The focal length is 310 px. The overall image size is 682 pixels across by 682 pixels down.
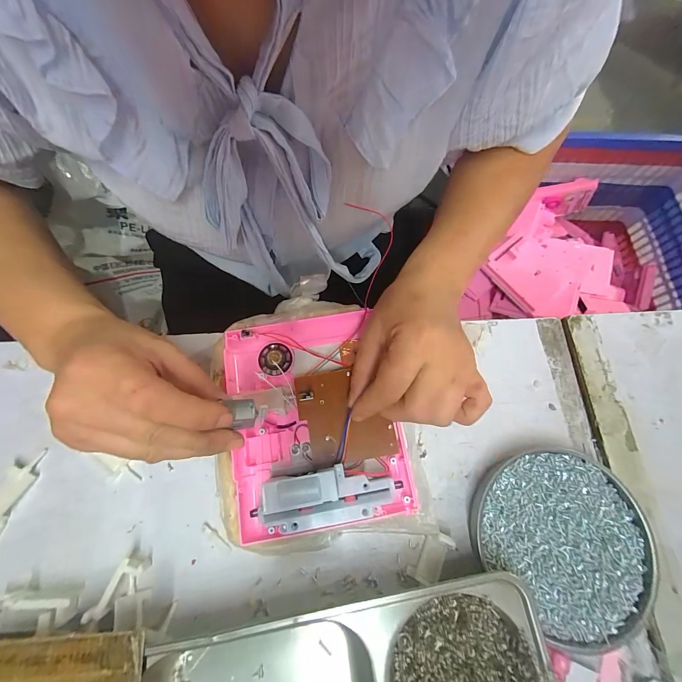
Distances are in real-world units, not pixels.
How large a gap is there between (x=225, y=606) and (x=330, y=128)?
35.8 cm

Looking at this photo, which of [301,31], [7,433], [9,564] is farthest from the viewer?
[7,433]

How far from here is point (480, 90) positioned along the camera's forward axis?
0.684 ft

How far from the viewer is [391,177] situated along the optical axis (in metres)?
0.242

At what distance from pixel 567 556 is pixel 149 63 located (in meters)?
0.428

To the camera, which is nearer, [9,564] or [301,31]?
[301,31]

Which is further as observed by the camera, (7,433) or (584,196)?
(584,196)

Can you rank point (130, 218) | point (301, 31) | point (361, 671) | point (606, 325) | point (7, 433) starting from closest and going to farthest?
point (301, 31) → point (361, 671) → point (7, 433) → point (606, 325) → point (130, 218)

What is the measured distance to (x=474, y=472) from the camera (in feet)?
0.910

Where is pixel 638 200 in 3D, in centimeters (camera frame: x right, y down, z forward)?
(94.1, -44.3, 98.1)

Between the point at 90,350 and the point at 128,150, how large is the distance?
0.124m

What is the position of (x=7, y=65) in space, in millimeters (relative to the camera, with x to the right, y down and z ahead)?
(-174, -144, 162)

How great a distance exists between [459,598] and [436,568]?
0.112 feet

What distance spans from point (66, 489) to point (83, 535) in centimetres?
4.1

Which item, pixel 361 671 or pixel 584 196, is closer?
pixel 361 671

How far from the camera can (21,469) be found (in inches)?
10.20

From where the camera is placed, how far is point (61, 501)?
26.0 centimetres

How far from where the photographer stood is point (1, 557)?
0.248 meters

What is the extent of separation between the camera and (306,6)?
0.488ft

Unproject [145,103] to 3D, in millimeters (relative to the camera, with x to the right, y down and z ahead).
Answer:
(-110, -134, 175)

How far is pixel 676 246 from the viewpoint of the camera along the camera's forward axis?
86.6cm

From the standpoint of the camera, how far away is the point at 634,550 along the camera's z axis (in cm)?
24.4
